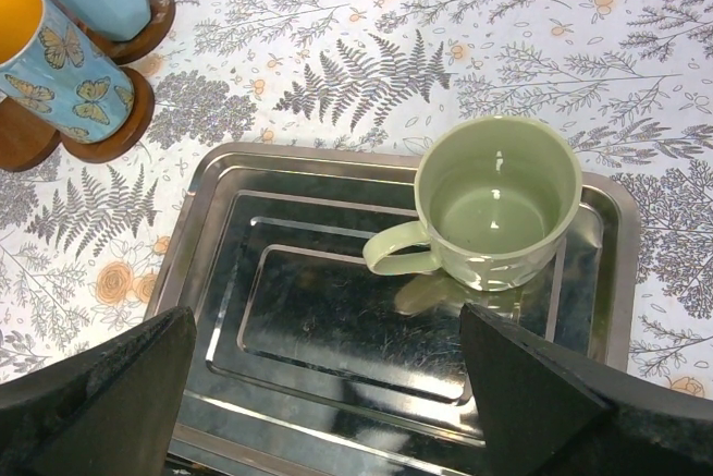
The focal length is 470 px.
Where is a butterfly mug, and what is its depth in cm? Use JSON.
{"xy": [31, 52], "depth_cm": 36.3}
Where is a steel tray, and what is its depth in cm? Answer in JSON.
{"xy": [329, 414], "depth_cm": 33.4}
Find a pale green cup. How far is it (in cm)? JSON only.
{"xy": [499, 171], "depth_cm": 31.6}
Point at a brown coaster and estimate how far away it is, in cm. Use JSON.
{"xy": [95, 153], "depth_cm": 46.9}
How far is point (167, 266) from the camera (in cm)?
40.6
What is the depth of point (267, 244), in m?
0.39
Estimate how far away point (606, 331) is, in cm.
29.5
